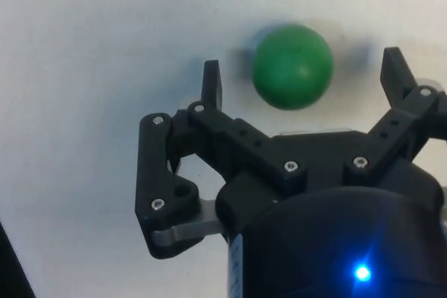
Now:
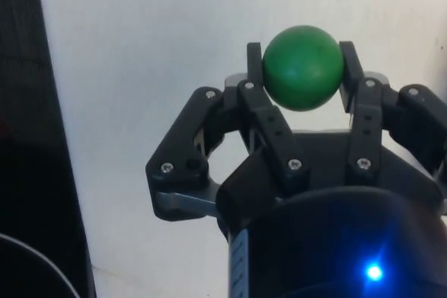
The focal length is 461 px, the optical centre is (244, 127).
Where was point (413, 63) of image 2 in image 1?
[443, 161]
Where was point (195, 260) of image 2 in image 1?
out of view
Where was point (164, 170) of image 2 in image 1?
moved
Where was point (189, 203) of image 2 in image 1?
moved
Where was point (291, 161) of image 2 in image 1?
moved
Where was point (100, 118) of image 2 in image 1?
[51, 237]
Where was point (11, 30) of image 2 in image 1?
out of view
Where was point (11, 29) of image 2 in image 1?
out of view
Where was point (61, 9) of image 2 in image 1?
out of view
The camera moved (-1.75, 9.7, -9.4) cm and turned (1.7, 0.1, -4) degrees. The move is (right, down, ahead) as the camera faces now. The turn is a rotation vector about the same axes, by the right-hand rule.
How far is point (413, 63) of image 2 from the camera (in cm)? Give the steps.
Same point in image 1: (443, 161)
Lens distortion: small
Corrected for the turn = (443, 161) rotated by (-1.7, -0.1, 4) degrees = (439, 189)
Shift in y = 189 - 63 = 126 px
Pixels from centre = 189 - 127 = 62 px
Depth = (focal length * move down - pixels from centre * move ahead) / shift = (461 * 9.7 - 62 * (-9.4)) / 126 = (4471.7 - (-582.8)) / 126 = 5054.5 / 126 = 40.1 cm
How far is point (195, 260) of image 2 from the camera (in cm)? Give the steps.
Same point in image 1: out of view, so can't triangulate
Estimated depth ~ 59.8 cm
